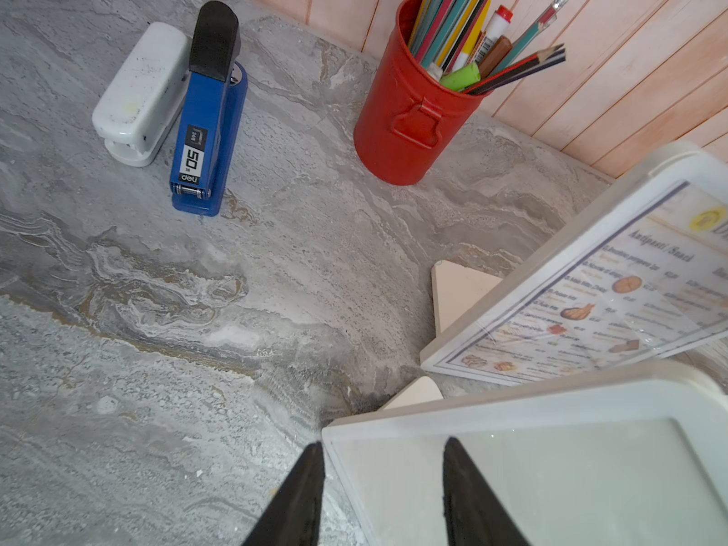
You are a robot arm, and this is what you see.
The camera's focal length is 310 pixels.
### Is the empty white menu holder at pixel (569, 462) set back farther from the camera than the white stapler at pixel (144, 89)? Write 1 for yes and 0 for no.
0

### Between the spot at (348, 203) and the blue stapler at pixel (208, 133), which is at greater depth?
spot at (348, 203)

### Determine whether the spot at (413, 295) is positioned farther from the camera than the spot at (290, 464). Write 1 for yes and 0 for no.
1

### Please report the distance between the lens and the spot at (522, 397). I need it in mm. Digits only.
103

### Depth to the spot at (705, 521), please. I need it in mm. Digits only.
75

